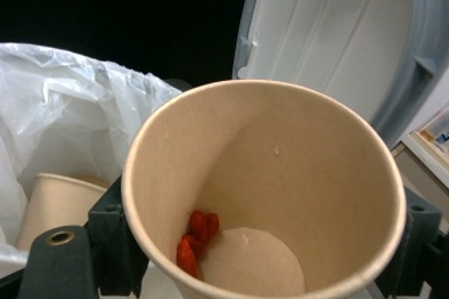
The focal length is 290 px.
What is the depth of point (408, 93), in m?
0.11
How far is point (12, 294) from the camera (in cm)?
6.3
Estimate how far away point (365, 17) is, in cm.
13.6
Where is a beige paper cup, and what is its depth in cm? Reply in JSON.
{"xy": [64, 196], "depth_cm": 23.1}
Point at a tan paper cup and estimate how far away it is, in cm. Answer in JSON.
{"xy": [254, 152], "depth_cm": 12.3}
